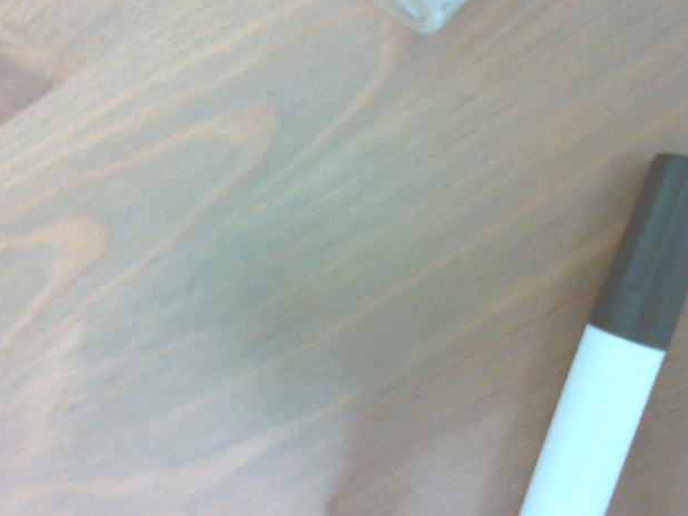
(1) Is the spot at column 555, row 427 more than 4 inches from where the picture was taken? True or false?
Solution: True.
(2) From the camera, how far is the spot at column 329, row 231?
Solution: About 5.7 inches.
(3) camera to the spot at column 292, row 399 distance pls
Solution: About 5.8 inches.
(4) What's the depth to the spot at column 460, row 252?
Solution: About 5.6 inches.
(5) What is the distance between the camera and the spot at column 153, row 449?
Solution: About 6.0 inches.
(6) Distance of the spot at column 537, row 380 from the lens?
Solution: About 5.6 inches.
